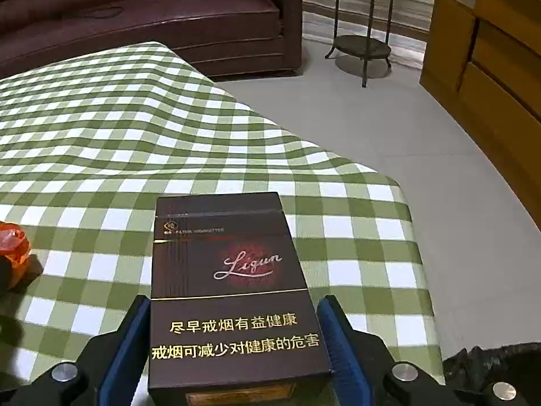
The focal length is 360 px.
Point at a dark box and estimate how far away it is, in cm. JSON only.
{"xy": [235, 328], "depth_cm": 10.4}
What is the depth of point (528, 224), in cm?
87.8
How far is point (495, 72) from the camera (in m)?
0.933
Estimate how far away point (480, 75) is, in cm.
101.6
